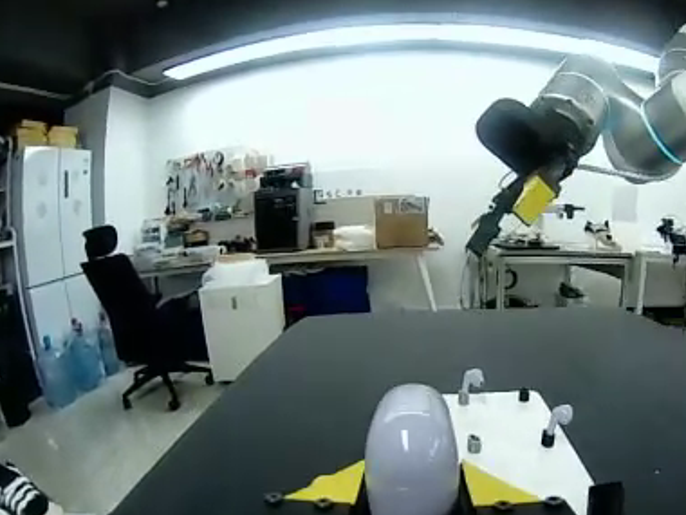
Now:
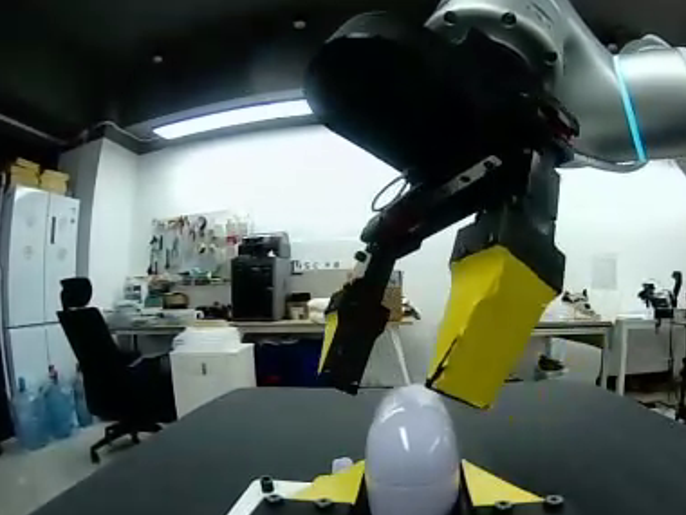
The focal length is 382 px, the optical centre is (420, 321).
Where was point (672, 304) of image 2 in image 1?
out of view
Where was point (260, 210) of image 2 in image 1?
[277, 142]
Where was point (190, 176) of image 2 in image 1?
[202, 113]
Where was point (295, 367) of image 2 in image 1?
[320, 294]
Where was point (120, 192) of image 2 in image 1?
[131, 138]
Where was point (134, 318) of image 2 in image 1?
[156, 260]
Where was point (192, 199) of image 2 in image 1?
[205, 137]
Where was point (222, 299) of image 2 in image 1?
[245, 232]
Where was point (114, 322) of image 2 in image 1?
[138, 266]
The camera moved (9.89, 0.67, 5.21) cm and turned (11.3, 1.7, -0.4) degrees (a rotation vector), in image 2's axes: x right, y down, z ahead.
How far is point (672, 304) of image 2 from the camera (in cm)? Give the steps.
Match in image 1: out of view, so can't triangulate
Depth ≈ 259.1 cm
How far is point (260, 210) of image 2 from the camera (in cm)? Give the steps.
Match in image 1: (277, 142)
Lens distortion: too large to triangulate
Depth ≈ 302.4 cm
